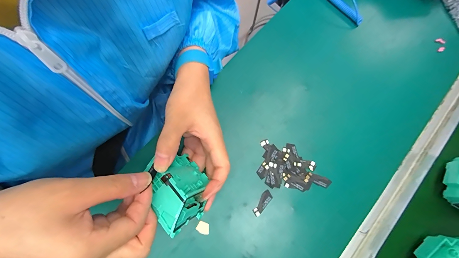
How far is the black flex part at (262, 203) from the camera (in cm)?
30.2
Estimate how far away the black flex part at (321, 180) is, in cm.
30.9
